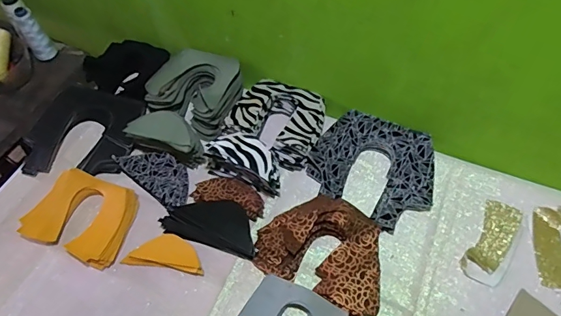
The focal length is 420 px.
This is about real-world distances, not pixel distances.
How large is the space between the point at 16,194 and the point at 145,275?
0.27 m

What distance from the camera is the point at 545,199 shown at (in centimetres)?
66.8

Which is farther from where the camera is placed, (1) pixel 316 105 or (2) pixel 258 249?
(1) pixel 316 105

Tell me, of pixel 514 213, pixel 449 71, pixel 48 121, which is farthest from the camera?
pixel 48 121

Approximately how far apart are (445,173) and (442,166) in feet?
0.05

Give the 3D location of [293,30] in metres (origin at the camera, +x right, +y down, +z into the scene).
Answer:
(0.021, -0.206, 0.678)

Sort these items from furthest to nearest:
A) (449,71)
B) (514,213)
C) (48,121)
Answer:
(48,121)
(514,213)
(449,71)

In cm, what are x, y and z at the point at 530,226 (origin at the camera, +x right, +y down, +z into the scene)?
(38.2, 10.5, 64.4)

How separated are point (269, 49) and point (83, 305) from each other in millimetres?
498

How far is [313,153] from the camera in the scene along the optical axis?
694 mm

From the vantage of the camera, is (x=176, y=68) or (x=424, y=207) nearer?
(x=424, y=207)

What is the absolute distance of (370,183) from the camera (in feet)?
2.31

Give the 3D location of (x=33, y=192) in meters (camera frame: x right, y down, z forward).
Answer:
(-0.414, 0.057, 0.697)

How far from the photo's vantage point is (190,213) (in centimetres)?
64.5

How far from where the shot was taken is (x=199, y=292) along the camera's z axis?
61.1 cm

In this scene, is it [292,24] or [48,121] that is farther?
[48,121]

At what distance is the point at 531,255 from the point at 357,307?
0.907 ft

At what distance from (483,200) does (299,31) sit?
40.2cm

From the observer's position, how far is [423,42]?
589 mm

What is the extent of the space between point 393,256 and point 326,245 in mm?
101

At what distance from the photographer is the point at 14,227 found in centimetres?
66.9

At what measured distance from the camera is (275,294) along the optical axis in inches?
22.61

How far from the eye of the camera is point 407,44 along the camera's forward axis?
605 mm
